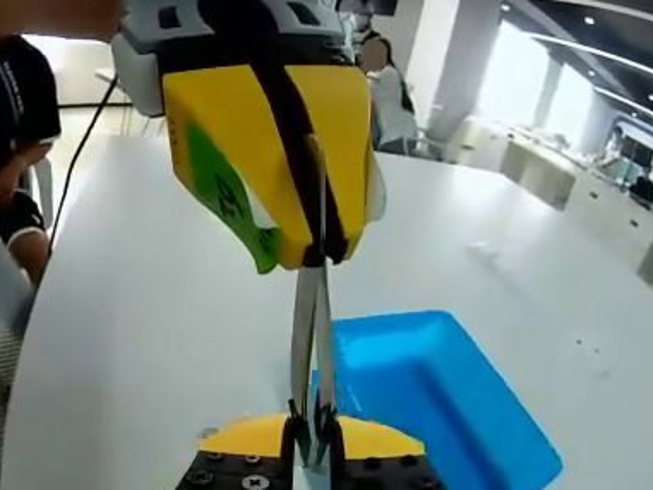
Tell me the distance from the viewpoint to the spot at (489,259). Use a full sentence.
The spot at (489,259) has a depth from the camera of 20.8 inches.

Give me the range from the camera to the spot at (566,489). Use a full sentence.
The z-distance from the camera to the spot at (566,489) is 7.7 inches.

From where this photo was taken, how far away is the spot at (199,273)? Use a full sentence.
The range from the camera to the spot at (199,273) is 13.5 inches.

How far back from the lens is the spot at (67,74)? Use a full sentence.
Relative to the camera, the spot at (67,74) sits at a depth of 114.0 inches.

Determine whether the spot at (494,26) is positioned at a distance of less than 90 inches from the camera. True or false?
False.

